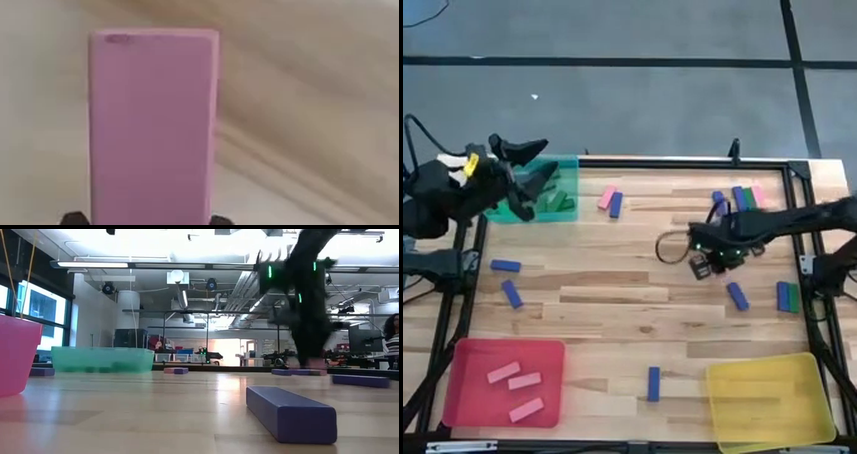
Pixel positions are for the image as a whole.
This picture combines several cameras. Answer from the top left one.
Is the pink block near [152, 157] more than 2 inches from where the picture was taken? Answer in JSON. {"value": true}
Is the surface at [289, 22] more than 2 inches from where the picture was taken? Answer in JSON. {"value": true}
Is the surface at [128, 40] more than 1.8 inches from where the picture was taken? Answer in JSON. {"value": true}
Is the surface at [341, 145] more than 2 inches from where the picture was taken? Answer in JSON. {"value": true}
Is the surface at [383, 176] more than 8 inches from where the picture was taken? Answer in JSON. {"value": false}
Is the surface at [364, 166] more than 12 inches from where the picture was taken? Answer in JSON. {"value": false}
